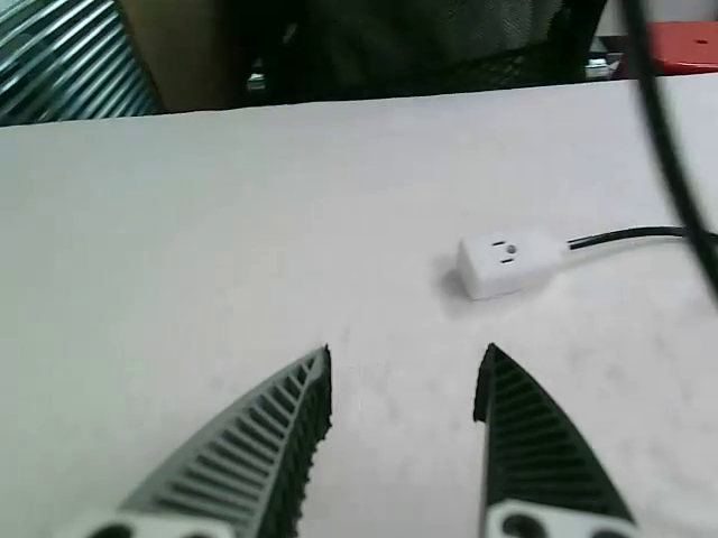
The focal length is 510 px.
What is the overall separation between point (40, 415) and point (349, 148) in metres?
0.261

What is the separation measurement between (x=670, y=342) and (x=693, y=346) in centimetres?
1.1

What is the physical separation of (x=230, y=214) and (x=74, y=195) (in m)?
0.130

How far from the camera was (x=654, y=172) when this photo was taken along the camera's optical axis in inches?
13.32

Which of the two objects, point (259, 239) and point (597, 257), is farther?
point (259, 239)

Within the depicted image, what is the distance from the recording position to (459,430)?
22.7 cm

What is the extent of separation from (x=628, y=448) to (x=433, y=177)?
0.679 ft

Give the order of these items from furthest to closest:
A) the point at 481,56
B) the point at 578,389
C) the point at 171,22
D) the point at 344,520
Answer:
the point at 171,22 → the point at 481,56 → the point at 578,389 → the point at 344,520

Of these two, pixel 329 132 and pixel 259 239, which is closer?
pixel 259 239

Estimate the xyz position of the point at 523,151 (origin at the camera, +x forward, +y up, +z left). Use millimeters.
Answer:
(366, 85, -118)

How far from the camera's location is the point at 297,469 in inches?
3.87

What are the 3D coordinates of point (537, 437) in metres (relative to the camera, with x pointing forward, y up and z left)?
(0.098, -0.032, -0.034)

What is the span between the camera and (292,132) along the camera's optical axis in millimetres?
409

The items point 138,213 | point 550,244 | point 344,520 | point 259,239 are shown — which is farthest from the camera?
point 138,213

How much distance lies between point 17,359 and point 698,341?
1.163 feet

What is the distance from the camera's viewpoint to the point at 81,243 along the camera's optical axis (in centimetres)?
34.1

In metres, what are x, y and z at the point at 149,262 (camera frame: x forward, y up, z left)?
(0.323, 0.005, 0.133)

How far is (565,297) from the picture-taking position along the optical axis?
0.273m

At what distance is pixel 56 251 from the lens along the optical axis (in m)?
0.338

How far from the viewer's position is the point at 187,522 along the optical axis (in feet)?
0.243

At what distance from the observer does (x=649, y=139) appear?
0.364 metres

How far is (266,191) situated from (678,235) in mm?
262

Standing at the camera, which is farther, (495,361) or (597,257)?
(597,257)
